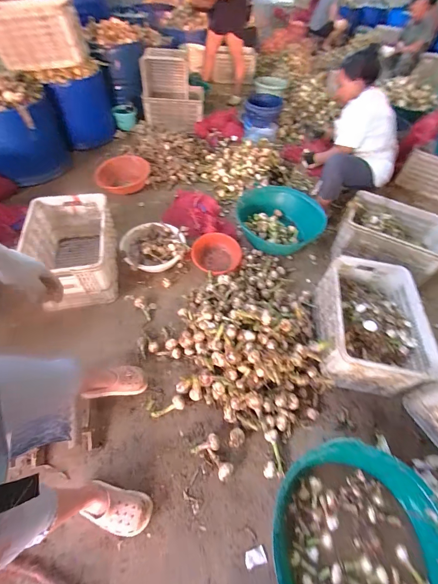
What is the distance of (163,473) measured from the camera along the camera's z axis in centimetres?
102.2

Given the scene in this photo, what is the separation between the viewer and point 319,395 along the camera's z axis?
4.052ft

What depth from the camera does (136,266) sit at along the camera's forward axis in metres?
1.432

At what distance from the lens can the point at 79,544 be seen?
919 mm

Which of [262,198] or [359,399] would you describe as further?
[262,198]

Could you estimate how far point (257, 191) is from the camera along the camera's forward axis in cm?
185.1

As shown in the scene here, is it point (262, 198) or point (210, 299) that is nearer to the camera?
point (210, 299)

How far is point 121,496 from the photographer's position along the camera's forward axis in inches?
36.99

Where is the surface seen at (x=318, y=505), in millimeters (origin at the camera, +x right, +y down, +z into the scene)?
(348, 744, 941)

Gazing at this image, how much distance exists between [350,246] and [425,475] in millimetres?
1147

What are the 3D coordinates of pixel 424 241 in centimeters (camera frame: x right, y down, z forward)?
(133.6, -32.9, 170.2)

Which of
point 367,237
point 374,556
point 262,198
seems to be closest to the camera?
point 374,556

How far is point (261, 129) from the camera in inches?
88.31

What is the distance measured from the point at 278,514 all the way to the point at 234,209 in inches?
69.38

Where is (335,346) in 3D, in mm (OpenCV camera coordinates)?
(482, 222, 1098)

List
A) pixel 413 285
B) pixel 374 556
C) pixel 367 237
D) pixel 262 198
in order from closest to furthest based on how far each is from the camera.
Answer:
pixel 374 556 < pixel 413 285 < pixel 367 237 < pixel 262 198

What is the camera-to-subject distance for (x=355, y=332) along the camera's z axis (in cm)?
118.4

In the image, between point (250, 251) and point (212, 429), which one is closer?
point (212, 429)

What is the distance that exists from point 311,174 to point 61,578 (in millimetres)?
2830

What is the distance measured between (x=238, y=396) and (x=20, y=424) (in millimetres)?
761

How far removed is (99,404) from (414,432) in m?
1.388

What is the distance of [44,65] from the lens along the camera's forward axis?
1.975m

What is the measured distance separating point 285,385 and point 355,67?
1790mm
